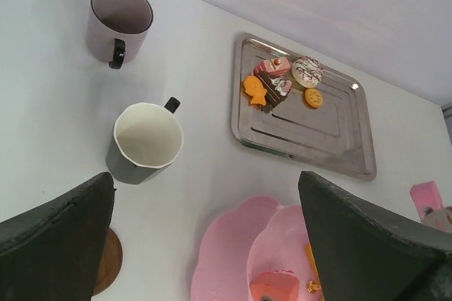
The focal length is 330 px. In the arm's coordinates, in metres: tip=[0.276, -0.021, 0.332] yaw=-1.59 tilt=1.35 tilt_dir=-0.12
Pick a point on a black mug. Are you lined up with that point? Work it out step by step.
Black mug: pixel (144, 145)
Where the gripper would land, going straight down: (102, 255)
Error right in the image: about 0.035 m
Error up in the image: about 0.149 m
Image right, in the arm's axes = (cos(yaw), sin(yaw)) = (cos(-1.59), sin(-1.59)) = (-0.019, -1.000)
Image up, in the arm's axes = (-sin(yaw), cos(yaw)) = (1.000, -0.019)
Move = error right * image right + error up * image up = 0.035 * (-0.019, -1.000) + 0.149 * (1.000, -0.019) = (0.148, -0.038) m
New position = tip + move = (0.276, -0.021) + (0.148, -0.038) = (0.424, -0.059) m
Length of the move = sqrt(0.148^2 + (-0.038)^2) = 0.153 m
Lined up (within 0.02 m)? 0.153 >= 0.02, so no
